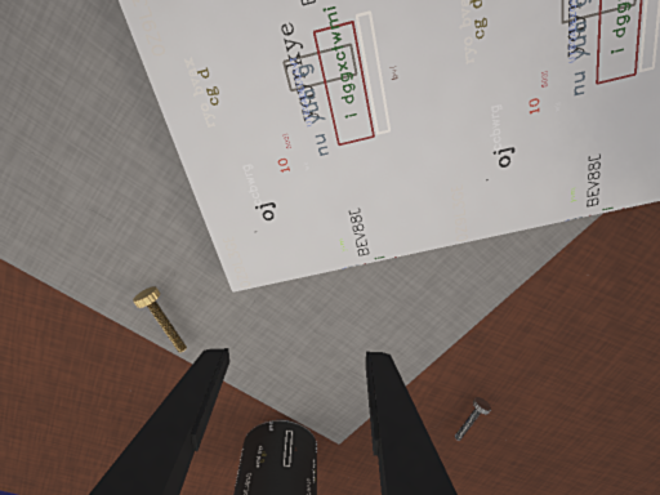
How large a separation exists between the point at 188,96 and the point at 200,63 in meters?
0.01

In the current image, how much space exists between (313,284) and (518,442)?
0.672 feet

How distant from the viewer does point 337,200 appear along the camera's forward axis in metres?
0.21

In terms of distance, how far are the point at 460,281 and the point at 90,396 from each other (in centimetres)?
25.5

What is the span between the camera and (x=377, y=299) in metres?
0.25

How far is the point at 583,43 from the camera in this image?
0.18 metres

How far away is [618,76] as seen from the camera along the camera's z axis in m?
0.19

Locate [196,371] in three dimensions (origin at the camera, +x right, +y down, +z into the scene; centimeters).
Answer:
(-3.4, 3.2, 10.7)

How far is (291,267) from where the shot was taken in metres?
0.23

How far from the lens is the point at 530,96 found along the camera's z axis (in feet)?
0.62

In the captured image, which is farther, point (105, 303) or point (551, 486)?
point (551, 486)

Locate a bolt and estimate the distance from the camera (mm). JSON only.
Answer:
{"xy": [160, 315], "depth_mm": 245}

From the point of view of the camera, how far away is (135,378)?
277 mm

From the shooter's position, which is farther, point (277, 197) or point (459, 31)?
point (277, 197)

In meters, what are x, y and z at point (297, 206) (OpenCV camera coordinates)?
(-0.017, -0.020, 0.210)

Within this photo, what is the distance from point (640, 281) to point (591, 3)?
166mm

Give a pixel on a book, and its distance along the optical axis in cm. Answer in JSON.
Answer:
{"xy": [400, 120], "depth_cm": 19.3}

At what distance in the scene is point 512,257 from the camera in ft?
0.80

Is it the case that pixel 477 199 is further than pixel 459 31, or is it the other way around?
pixel 477 199
